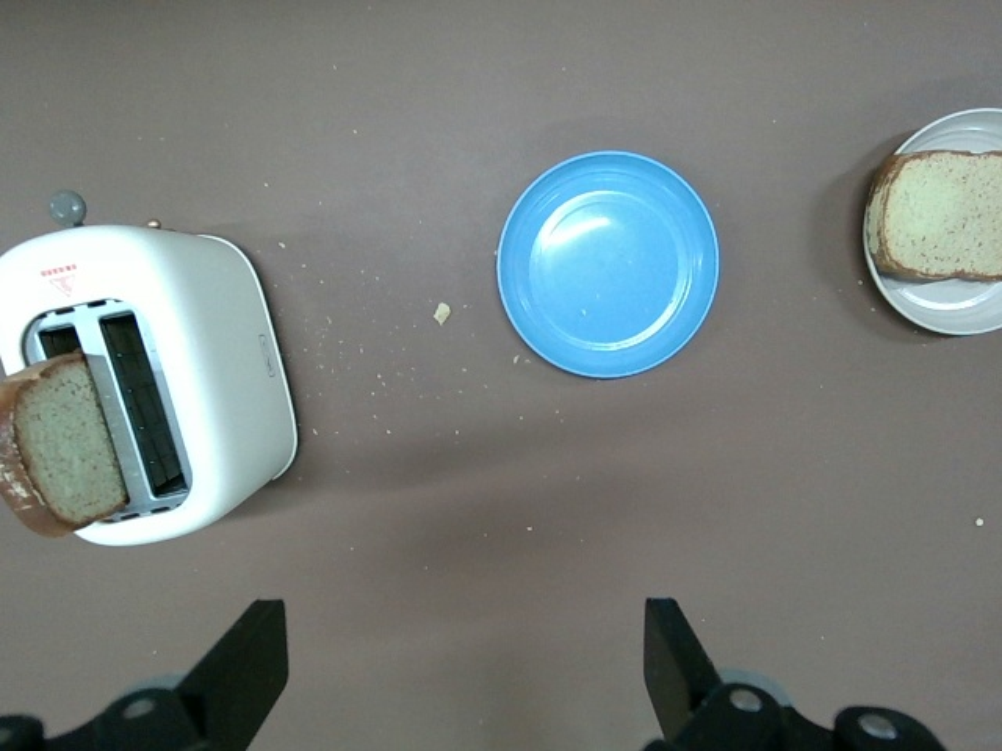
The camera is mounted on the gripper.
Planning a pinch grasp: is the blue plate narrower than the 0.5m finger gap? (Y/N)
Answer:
Y.
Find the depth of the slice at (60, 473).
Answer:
0.367m.
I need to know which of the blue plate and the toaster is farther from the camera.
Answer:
The blue plate.
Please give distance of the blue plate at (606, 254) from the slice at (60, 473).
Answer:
0.443m.
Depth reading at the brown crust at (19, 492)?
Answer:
0.344m.
